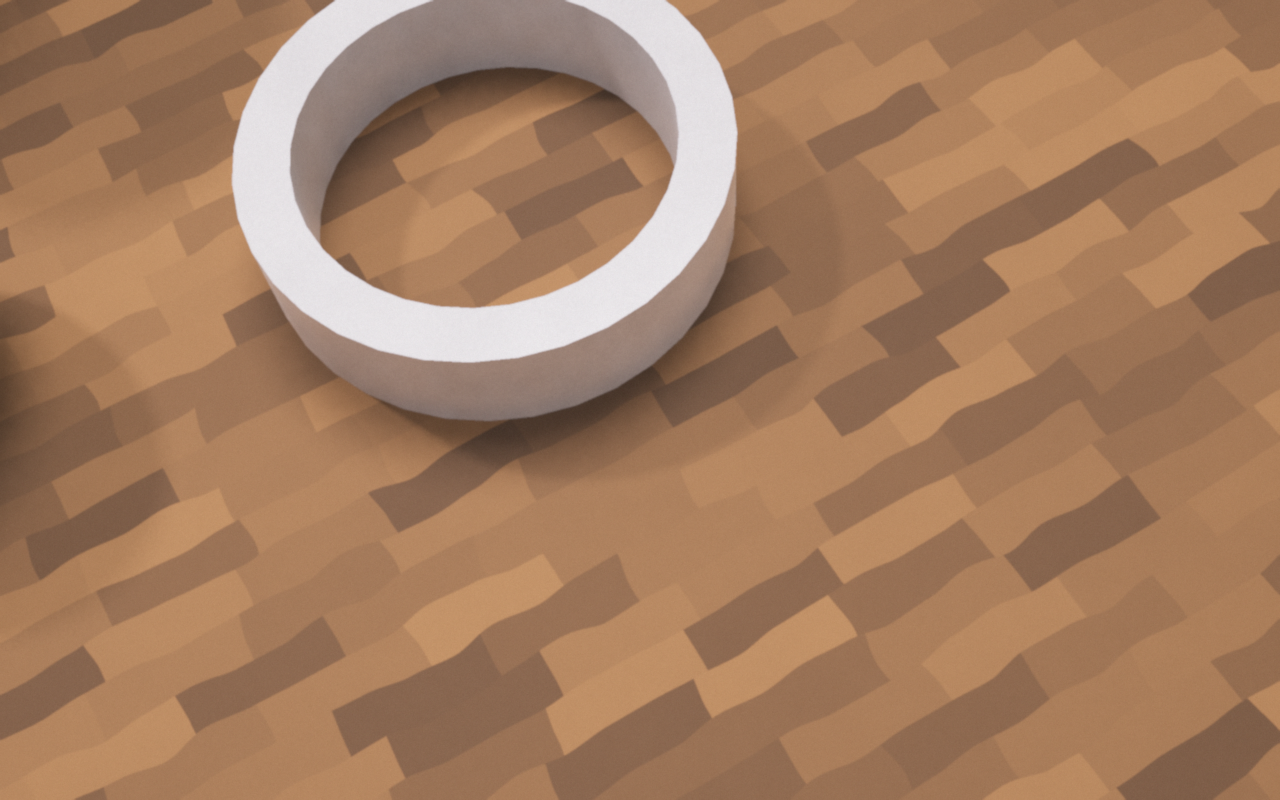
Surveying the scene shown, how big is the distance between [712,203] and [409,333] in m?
0.06

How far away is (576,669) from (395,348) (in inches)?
2.60

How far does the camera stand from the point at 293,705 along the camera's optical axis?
0.26m

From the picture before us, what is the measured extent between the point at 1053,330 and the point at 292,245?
0.15 m

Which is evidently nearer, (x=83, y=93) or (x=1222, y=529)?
(x=1222, y=529)

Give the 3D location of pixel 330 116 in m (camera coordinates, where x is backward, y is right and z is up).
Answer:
(-0.298, -0.064, 0.059)

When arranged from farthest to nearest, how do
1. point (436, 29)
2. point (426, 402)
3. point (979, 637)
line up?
point (436, 29)
point (426, 402)
point (979, 637)

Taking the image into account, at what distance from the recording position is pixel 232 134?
0.31 meters

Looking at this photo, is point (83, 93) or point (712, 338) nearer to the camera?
point (712, 338)

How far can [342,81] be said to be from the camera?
11.68 inches

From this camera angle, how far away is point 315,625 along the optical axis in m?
0.26

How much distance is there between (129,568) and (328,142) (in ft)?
0.32

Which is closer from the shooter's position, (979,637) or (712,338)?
(979,637)

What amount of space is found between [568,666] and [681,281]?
0.240ft

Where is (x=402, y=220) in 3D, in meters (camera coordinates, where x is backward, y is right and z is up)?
(-0.301, -0.050, 0.038)

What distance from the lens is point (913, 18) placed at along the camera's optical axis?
319 millimetres

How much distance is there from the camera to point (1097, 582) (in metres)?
0.26

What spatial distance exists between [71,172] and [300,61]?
0.200 feet

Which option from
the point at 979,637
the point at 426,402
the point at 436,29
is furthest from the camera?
the point at 436,29

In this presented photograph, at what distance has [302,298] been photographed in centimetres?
26.5

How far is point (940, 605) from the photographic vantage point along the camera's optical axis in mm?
258

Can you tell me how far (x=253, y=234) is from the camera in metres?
0.27

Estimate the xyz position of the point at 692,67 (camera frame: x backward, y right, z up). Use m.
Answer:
(-0.285, 0.010, 0.066)
